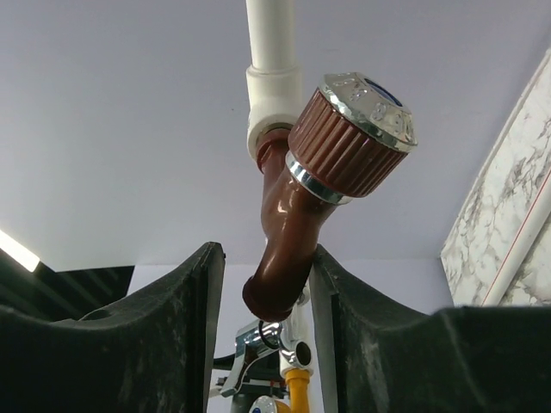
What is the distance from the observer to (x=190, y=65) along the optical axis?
53.4 cm

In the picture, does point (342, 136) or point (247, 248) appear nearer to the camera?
point (342, 136)

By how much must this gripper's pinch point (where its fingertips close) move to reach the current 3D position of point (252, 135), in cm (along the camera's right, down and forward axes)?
(-0.8, -6.0, 3.9)

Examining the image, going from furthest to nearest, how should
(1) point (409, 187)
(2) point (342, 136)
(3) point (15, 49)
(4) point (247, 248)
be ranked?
(4) point (247, 248)
(1) point (409, 187)
(3) point (15, 49)
(2) point (342, 136)

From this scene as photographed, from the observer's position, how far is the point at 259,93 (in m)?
0.196

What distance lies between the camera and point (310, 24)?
492 mm

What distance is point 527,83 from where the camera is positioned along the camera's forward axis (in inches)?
21.60

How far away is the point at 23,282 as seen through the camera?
6.322 feet

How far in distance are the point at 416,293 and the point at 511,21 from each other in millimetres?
685

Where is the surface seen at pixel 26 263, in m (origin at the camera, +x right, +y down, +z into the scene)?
(-1.396, 0.304, 1.847)

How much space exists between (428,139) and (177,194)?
54.9 cm

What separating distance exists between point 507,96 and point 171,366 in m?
0.686

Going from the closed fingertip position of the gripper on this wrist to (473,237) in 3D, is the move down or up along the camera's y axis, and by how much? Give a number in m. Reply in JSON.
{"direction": "down", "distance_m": 0.042}

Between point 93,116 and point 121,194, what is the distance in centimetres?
22.0

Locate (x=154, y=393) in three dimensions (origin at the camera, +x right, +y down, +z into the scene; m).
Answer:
(-0.027, 0.040, 0.072)

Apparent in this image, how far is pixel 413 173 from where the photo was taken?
72.9 centimetres

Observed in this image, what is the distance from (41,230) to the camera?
904 mm

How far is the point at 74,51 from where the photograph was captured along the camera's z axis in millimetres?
520

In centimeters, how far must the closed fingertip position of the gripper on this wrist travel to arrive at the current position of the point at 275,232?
1.9

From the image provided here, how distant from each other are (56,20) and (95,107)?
14.8 cm

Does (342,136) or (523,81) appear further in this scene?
(523,81)

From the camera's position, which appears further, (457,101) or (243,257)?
(243,257)

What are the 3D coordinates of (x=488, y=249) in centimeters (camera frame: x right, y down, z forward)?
(42.6, 8.3, 67.6)

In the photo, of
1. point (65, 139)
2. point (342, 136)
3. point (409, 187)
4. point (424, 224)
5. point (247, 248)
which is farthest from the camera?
point (247, 248)

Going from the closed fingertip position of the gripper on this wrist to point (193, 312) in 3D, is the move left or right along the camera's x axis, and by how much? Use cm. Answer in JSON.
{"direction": "left", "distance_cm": 2.0}

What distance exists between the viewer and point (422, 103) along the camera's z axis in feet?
1.940

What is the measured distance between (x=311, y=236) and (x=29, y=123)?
71.1 centimetres
